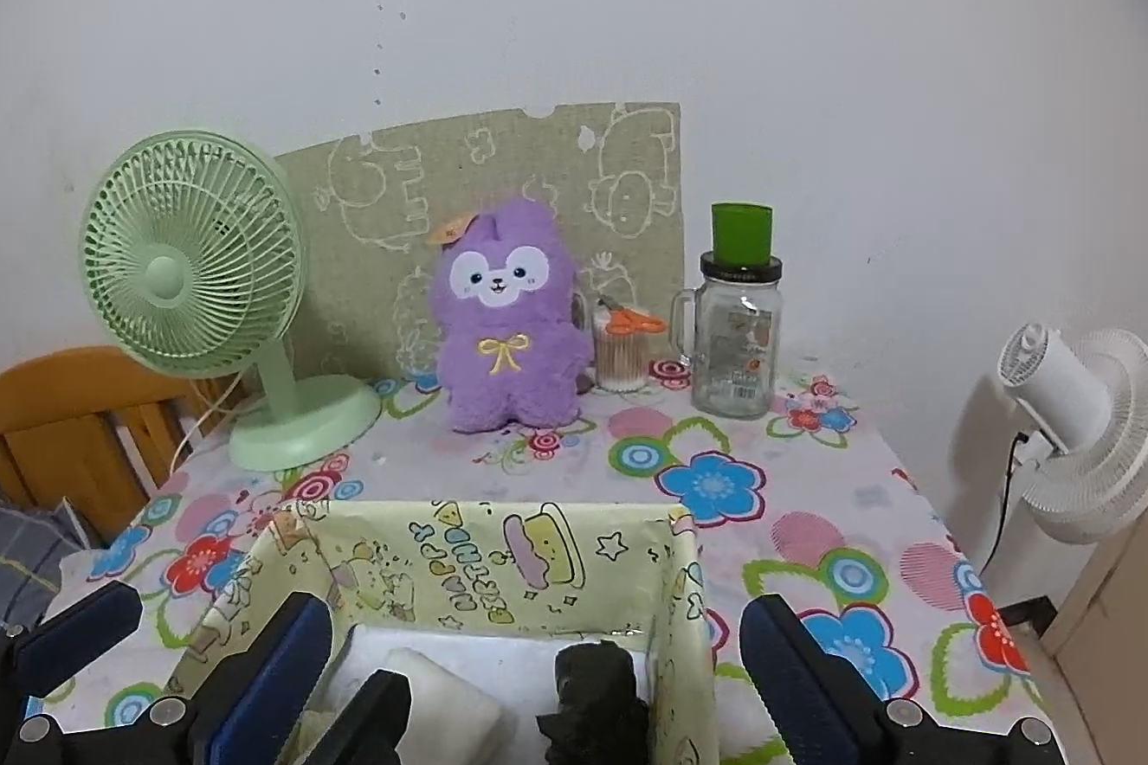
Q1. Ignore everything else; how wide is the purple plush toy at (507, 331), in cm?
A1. Roughly 12.4 cm.

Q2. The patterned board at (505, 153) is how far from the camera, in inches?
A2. It's about 18.7 in away.

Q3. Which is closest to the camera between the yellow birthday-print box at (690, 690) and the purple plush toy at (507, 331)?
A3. The yellow birthday-print box sits closer.

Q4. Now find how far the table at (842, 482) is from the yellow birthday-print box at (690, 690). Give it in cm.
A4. Just about 29.2 cm.

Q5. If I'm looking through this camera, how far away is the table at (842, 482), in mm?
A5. Estimated at 365 mm.

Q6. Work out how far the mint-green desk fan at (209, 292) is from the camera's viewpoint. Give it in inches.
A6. 13.2 in from the camera.

